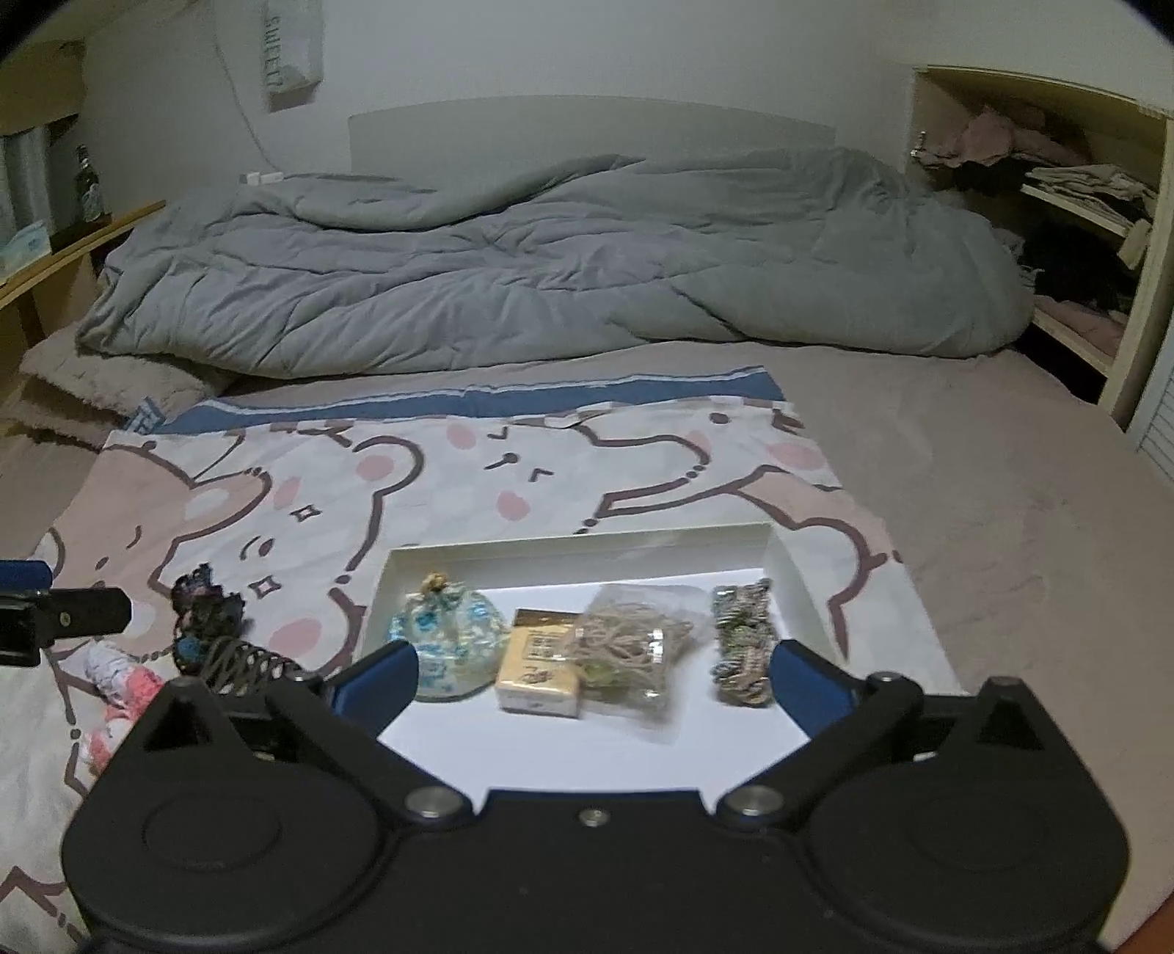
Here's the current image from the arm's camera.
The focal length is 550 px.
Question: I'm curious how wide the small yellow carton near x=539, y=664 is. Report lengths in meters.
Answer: 0.049 meters

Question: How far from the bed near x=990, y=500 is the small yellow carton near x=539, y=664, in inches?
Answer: 22.1 inches

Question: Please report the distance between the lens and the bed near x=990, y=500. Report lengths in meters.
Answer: 0.543 meters

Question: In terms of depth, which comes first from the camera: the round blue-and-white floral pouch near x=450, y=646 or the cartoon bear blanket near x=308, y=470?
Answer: the round blue-and-white floral pouch

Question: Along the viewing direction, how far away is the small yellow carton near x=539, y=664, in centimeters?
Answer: 35.7 centimeters

